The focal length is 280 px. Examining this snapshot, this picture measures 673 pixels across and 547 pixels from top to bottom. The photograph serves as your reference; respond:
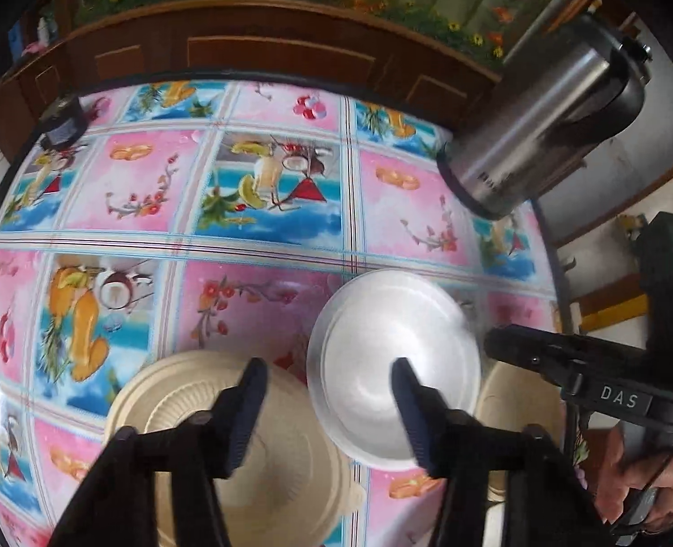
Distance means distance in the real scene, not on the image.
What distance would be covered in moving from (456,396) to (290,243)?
178 mm

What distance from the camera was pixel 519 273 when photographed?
1.006 feet

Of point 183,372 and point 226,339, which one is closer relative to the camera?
point 183,372

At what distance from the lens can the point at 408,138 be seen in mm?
326

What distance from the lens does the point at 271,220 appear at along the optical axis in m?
0.225

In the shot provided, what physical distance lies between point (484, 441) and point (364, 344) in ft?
0.442

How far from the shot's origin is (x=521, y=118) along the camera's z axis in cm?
20.2

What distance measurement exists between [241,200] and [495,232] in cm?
30.6

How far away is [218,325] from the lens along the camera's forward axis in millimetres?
183

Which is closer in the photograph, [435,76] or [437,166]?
[437,166]

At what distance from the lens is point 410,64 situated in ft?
2.596

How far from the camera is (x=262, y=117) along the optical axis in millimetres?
266

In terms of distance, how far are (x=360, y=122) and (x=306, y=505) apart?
38.1 cm

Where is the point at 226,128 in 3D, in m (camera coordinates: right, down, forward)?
(-0.115, -0.157, 0.248)

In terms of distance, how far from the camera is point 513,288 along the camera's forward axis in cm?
29.2

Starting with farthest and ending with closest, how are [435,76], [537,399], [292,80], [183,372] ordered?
[435,76] → [292,80] → [537,399] → [183,372]

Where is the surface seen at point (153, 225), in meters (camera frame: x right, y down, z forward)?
(-0.153, -0.043, 0.192)
